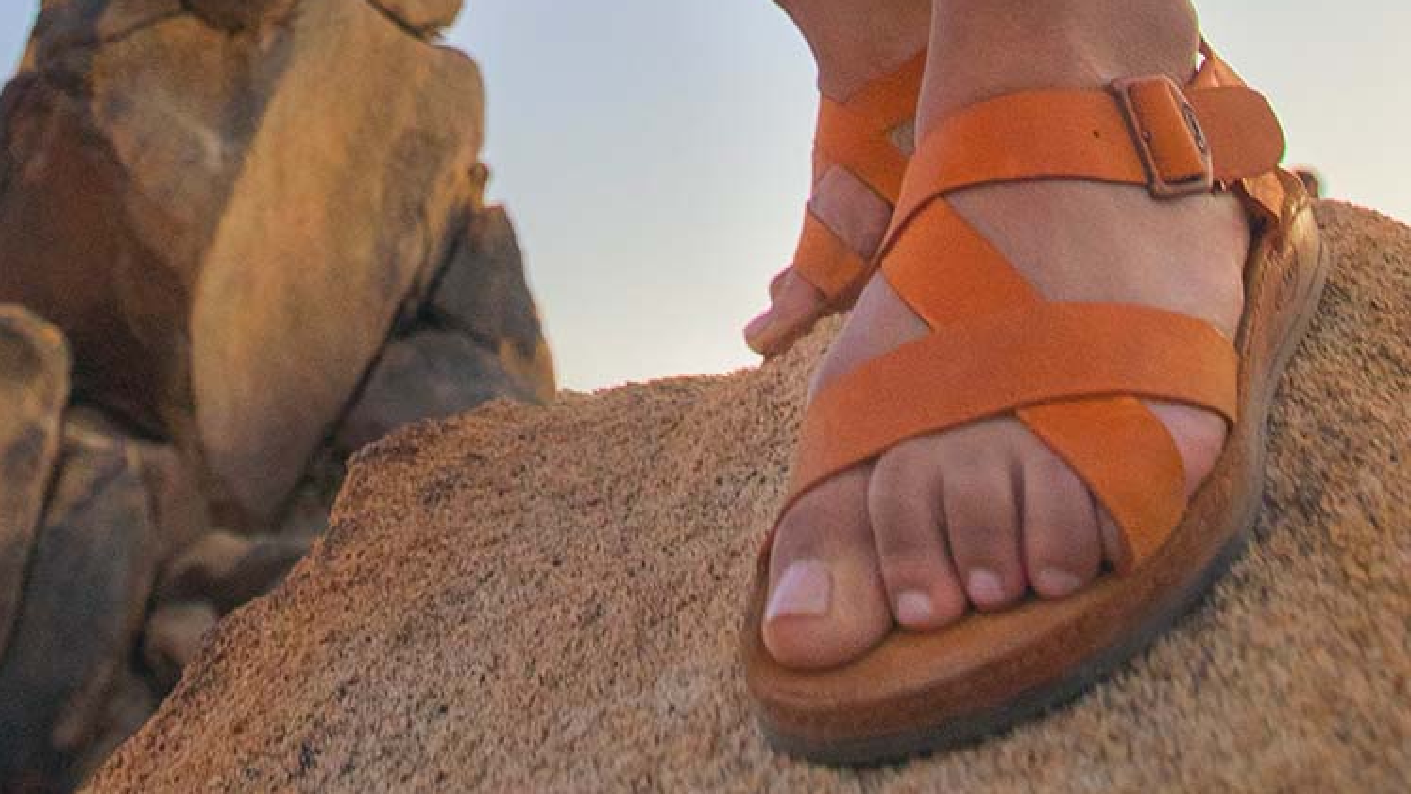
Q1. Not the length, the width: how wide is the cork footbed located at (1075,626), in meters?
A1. 0.086

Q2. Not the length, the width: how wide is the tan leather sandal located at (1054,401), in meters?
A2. 0.110

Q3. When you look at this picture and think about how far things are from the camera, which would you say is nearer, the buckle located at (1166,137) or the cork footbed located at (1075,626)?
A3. cork footbed

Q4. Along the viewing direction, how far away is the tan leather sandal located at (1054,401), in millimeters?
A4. 383

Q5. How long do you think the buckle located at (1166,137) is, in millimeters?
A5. 34

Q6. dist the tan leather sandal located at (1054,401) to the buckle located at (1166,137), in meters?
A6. 0.085

